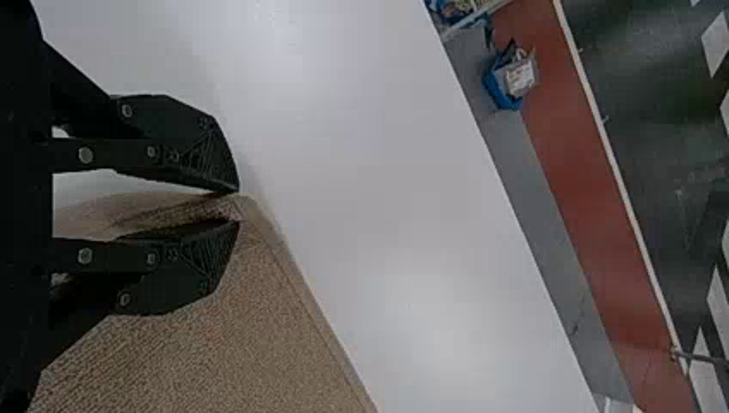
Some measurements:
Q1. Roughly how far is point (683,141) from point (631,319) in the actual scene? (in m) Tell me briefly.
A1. Going straight from point (683,141) to point (631,319) covers 2.4m.

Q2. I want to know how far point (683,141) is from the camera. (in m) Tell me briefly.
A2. Point (683,141) lies at roughly 3.7m from the camera.

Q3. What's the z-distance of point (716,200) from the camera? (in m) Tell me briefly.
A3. Point (716,200) appears at a camera distance of 4.1m.

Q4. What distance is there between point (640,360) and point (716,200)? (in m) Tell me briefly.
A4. The actual distance between point (640,360) and point (716,200) is close to 2.9m.

